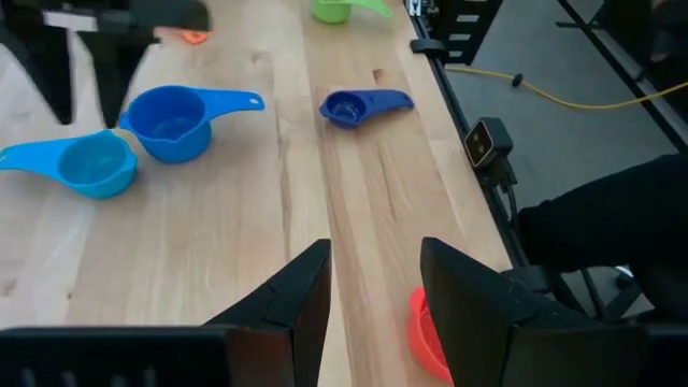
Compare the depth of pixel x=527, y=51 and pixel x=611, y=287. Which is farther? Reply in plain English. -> Looking at pixel x=527, y=51 and pixel x=611, y=287, the one further back is pixel x=527, y=51.
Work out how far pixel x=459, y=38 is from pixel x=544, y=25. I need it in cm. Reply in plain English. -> Going straight from pixel x=459, y=38 to pixel x=544, y=25 covers 191.5 cm.
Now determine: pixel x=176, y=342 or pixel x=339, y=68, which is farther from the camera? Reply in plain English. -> Of pixel x=176, y=342 and pixel x=339, y=68, the more remote from the camera is pixel x=339, y=68.
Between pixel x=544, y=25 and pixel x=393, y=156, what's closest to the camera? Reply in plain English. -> Of pixel x=544, y=25 and pixel x=393, y=156, the shallower in depth is pixel x=393, y=156.
